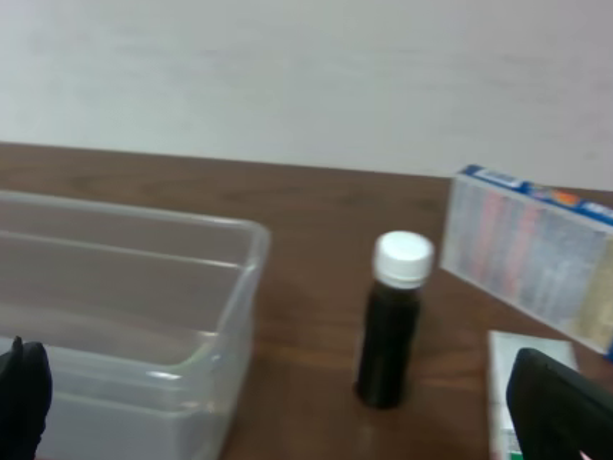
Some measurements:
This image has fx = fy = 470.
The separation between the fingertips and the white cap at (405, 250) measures 169mm.
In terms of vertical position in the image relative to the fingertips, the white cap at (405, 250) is further up.
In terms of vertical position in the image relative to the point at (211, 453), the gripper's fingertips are further up.
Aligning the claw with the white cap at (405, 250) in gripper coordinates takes 67mm to the right and 50mm down.
